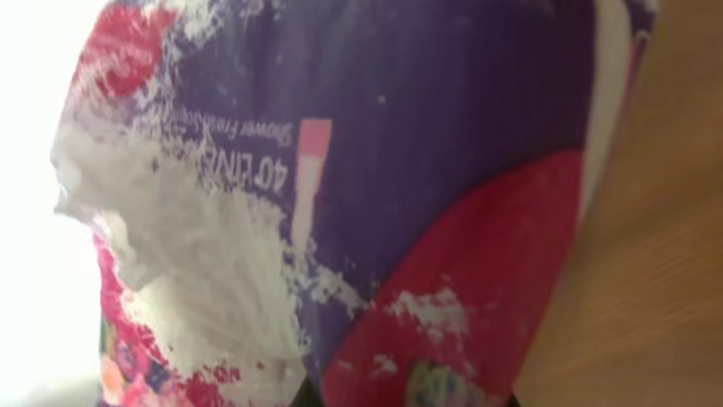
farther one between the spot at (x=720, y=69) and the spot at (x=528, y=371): The spot at (x=528, y=371).
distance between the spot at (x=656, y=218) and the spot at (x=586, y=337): 5.7 centimeters.
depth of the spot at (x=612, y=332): 19.7 centimeters.
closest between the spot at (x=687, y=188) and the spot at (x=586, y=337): The spot at (x=687, y=188).
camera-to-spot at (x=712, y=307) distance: 16.9 centimeters.
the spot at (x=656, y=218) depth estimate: 18.4 centimeters.
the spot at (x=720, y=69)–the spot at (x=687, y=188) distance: 4.4 centimeters.
